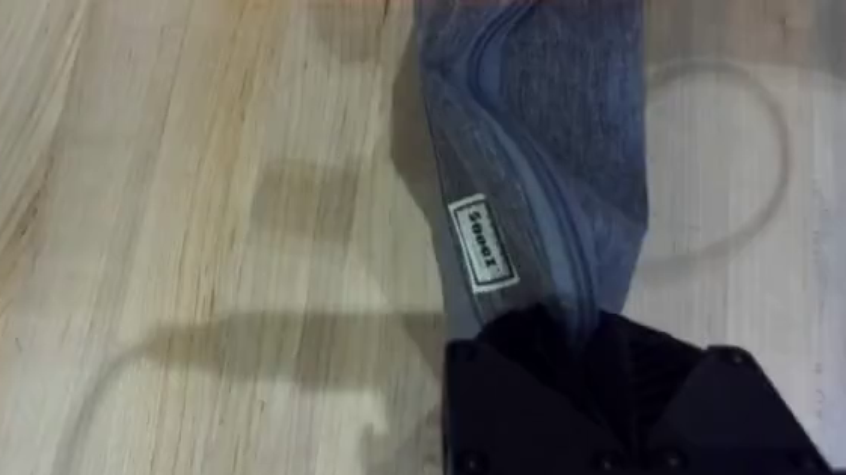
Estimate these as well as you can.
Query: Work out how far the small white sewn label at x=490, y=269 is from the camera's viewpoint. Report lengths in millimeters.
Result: I'd estimate 180 millimeters.
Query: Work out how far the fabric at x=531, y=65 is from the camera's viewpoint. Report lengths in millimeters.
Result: I'd estimate 197 millimeters.
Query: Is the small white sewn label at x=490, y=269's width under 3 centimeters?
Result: Yes.
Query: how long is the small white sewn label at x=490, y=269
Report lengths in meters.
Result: Roughly 0.03 meters.
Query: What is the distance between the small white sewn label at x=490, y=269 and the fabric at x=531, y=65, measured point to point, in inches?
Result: It's about 3 inches.
